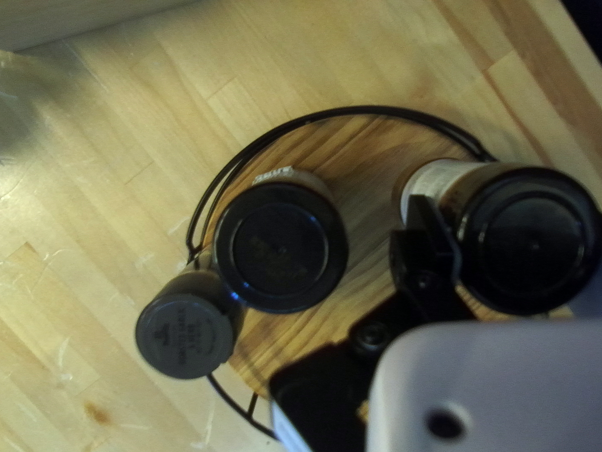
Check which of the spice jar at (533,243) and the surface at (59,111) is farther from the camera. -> surface at (59,111)
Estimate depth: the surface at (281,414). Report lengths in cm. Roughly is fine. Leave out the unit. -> 9
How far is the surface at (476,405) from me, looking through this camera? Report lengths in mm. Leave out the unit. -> 66
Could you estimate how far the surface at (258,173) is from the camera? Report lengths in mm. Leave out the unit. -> 300
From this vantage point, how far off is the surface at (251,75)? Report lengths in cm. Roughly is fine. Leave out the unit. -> 31
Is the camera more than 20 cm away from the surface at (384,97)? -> yep
